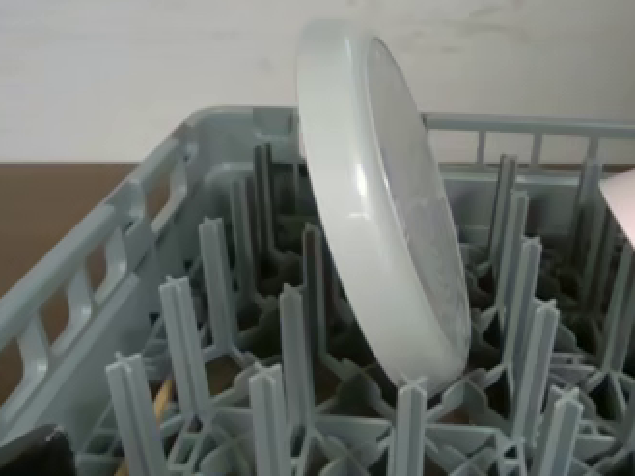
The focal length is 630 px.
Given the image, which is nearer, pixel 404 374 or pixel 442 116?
pixel 404 374

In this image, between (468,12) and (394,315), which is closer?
(394,315)

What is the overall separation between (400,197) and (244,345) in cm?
16.4

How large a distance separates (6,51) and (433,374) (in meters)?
0.532

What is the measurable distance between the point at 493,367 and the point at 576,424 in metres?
0.140

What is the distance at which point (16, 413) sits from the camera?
258 millimetres

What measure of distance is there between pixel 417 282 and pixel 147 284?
0.631 ft

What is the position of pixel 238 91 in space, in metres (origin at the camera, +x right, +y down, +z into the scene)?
(-0.073, -0.140, 0.603)

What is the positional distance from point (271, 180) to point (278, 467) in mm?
235

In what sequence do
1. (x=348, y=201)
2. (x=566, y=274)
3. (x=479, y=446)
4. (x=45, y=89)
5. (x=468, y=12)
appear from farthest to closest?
(x=45, y=89), (x=468, y=12), (x=566, y=274), (x=479, y=446), (x=348, y=201)

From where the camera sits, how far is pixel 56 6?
575 millimetres

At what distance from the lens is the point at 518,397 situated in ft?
0.922

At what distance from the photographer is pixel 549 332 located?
25.5cm

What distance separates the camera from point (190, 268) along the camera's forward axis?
428 mm

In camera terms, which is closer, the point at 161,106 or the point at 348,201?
the point at 348,201

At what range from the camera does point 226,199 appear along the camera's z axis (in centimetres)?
47.4

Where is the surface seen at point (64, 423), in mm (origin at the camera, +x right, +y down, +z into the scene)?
(-110, 81, 285)

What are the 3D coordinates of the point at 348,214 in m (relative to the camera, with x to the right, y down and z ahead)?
(0.011, -0.008, 0.219)

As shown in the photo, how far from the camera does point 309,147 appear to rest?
0.223 m

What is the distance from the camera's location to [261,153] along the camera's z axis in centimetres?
41.2

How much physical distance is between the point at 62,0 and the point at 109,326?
1.244 ft

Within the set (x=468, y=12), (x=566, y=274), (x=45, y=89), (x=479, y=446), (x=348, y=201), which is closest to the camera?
(x=348, y=201)

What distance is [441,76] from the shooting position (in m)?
0.584
